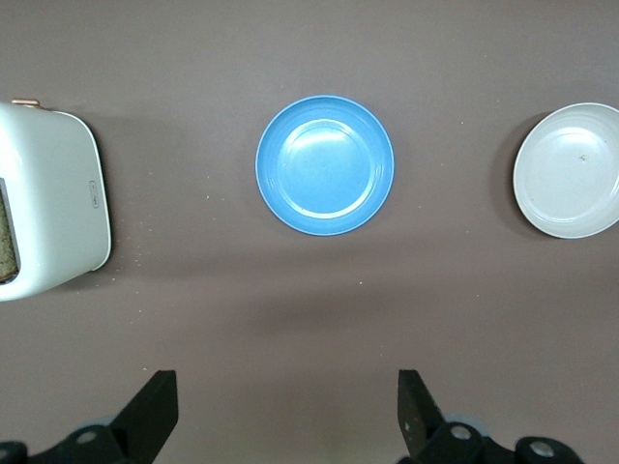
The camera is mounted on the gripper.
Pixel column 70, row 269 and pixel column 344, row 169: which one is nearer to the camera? Depth-wise, of pixel column 70, row 269 and pixel column 344, row 169, the nearer is pixel column 70, row 269.
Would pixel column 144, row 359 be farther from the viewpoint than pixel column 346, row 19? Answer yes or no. Yes
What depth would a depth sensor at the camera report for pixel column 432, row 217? Pixel column 432, row 217 sits 58.0 centimetres from the camera.
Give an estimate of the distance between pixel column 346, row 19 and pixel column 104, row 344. The distance from pixel column 346, row 19 to pixel column 104, row 344 is 62.3 centimetres.
